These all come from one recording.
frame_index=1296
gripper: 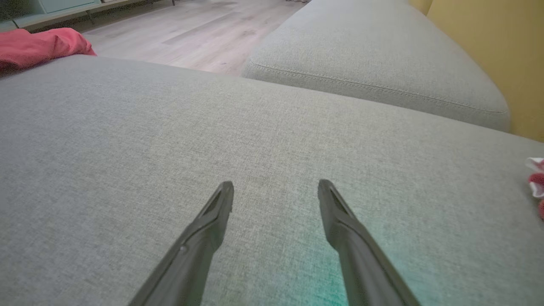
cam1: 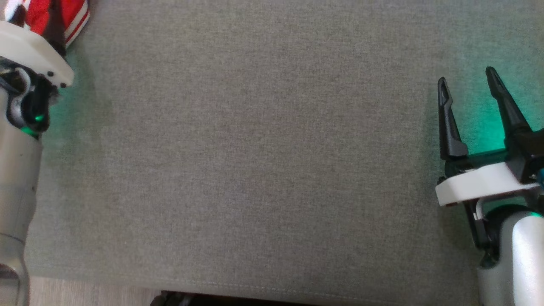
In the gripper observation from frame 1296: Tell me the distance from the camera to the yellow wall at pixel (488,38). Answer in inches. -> 20.1
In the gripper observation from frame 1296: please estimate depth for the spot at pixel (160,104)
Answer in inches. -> 8.1
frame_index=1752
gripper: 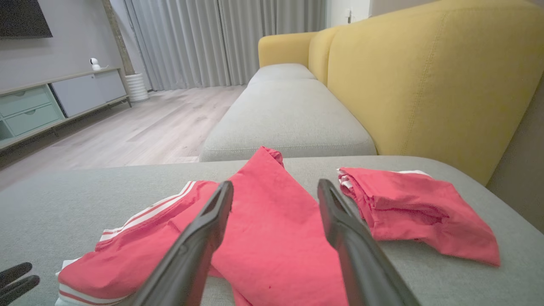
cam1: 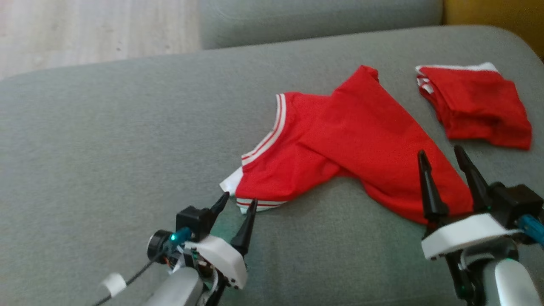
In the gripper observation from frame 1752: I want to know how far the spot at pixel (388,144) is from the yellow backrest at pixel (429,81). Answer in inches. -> 7.5
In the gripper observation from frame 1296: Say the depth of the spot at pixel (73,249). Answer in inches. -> 4.2
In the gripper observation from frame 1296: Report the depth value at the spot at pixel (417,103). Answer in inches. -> 14.6
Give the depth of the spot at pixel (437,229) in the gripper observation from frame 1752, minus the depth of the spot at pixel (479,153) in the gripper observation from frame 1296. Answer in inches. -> 1.8
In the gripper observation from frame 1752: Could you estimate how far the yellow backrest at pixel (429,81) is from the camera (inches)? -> 18.3
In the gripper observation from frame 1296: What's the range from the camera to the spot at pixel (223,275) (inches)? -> 4.0
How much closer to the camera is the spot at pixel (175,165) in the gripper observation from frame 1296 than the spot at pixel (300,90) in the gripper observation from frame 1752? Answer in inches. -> 38.9
